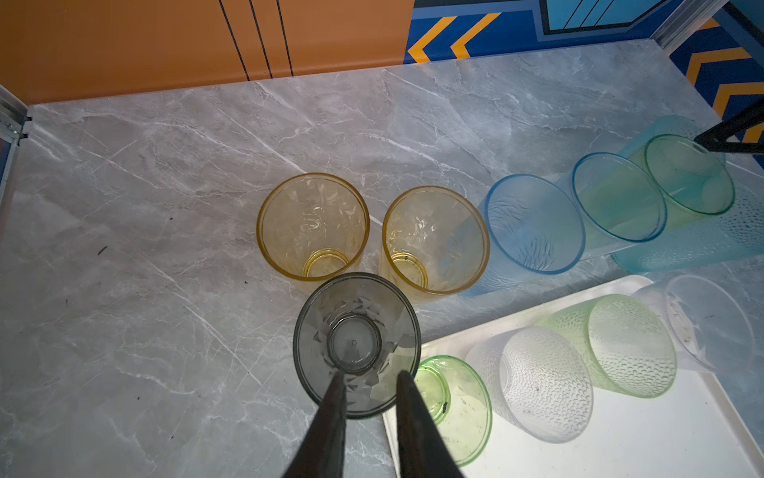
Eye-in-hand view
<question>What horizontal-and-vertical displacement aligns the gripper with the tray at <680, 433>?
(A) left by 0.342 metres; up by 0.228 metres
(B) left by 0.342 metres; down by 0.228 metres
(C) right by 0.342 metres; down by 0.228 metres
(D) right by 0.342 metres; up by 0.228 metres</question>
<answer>(C)</answer>
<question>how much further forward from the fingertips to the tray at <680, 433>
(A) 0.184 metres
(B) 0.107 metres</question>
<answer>(B)</answer>
